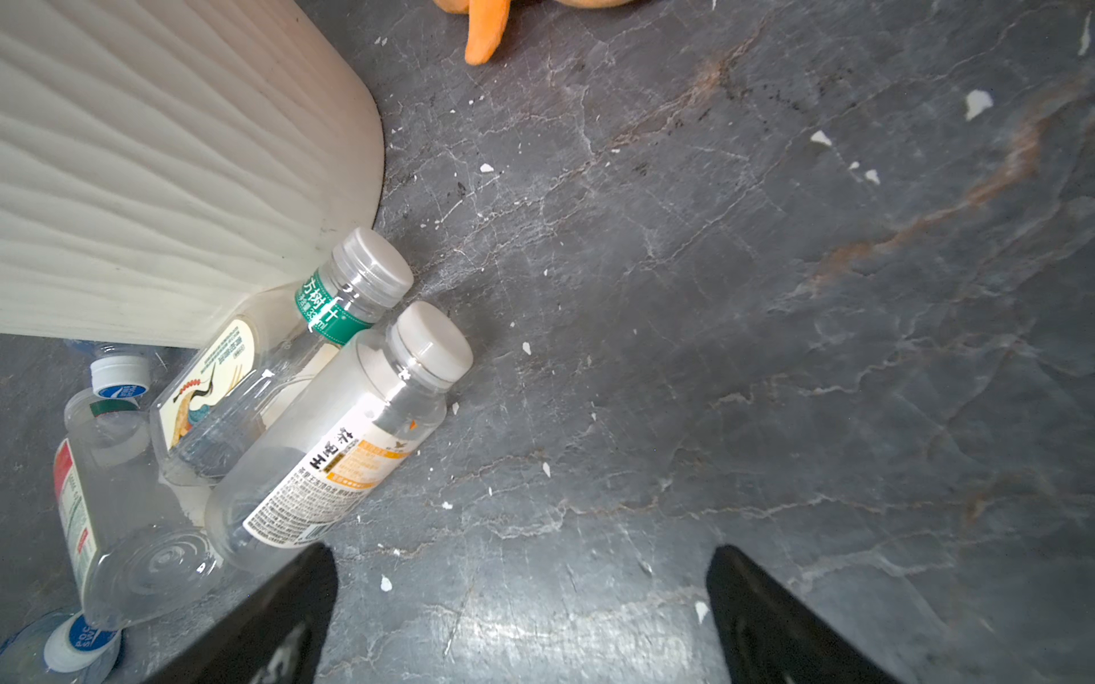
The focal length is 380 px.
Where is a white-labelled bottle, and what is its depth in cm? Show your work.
Position in the image: (366, 411)
Edge pixels: (296, 399), (380, 481)
Apparent size = sqrt((380 - 296)**2 + (481 - 399)**2) = 117 px
Real size ~ 5.4 cm
Depth = focal length * real size / apparent size = 380 * 5.4 / 117 = 17.5 cm
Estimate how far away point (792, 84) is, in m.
0.168
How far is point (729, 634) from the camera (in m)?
0.094
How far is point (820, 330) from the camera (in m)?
0.150
